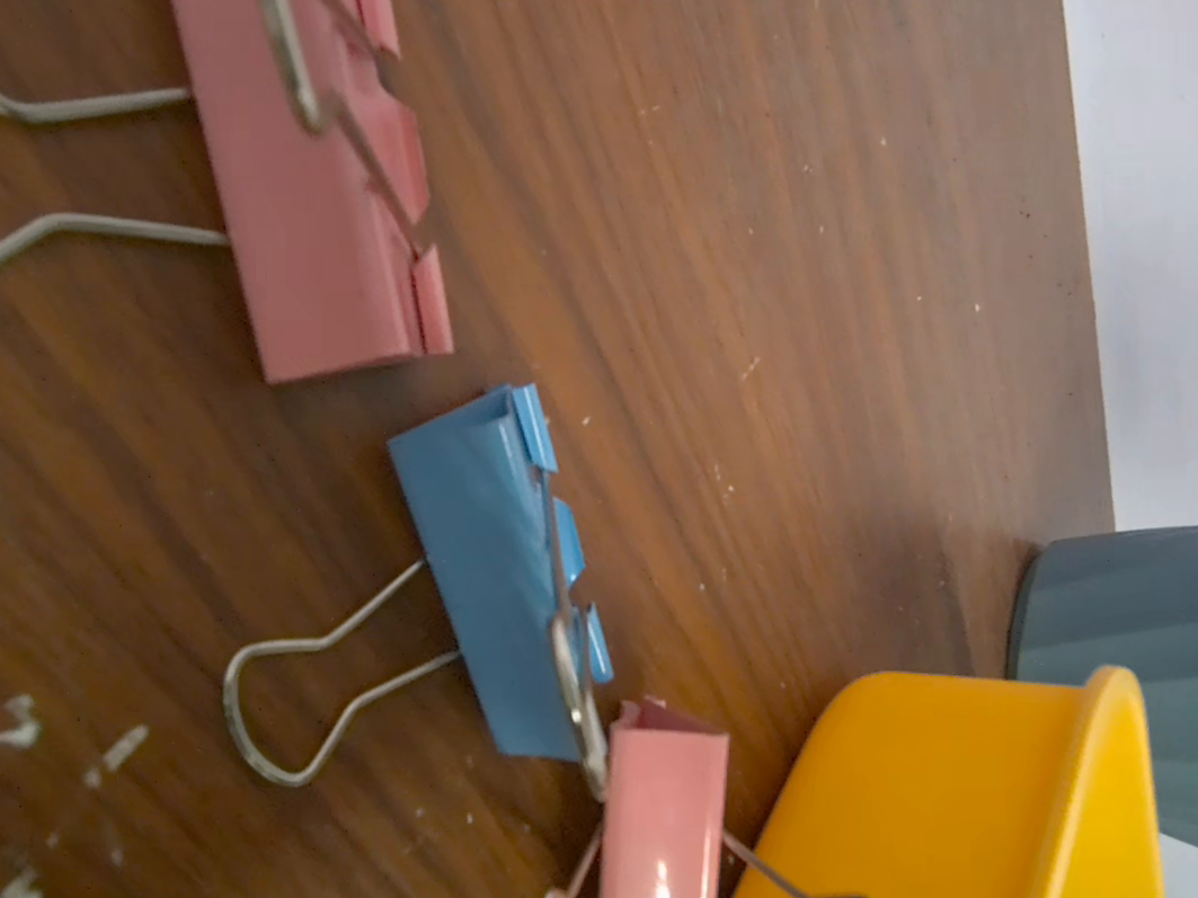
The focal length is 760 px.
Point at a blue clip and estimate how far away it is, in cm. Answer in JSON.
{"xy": [498, 575], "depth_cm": 10.9}
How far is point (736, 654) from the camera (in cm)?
18.0
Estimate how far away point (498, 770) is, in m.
0.130
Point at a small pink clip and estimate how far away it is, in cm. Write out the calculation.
Pixel: (664, 868)
Endpoints: (600, 875), (718, 884)
Size in pixels = sqrt((718 - 600)^2 + (884 - 875)^2) = 118 px
True size ≈ 2.0 cm
Depth = focal length * true size / size in pixels = 760 * 2.0 / 118 = 12.9 cm
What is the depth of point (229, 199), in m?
0.089
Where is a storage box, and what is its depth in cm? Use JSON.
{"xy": [955, 833], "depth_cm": 14.9}
